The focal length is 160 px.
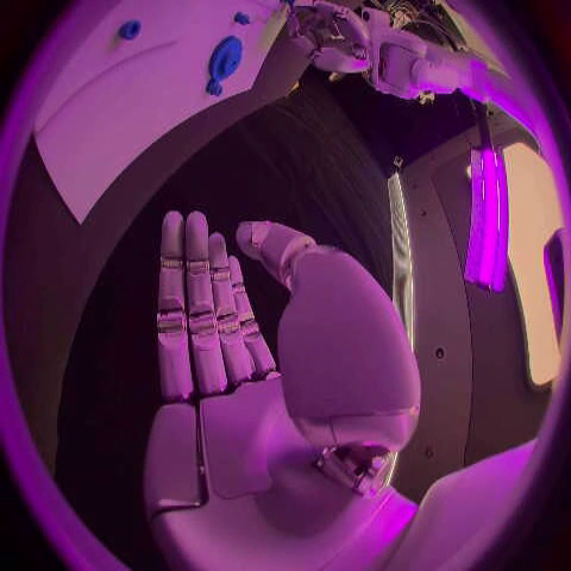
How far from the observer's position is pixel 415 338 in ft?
4.386

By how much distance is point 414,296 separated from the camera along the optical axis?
152.7 cm

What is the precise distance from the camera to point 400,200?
221.7 centimetres

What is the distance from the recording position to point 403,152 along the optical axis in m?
2.072

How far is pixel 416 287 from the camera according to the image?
1.533 meters

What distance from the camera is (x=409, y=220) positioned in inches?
75.93

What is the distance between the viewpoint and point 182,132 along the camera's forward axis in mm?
182

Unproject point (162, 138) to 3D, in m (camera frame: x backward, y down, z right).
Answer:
(-0.149, -0.161, -0.162)

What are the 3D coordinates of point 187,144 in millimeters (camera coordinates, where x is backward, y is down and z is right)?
(-217, -201, -168)

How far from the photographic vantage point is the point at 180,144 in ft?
0.649

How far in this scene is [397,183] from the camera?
92.59 inches
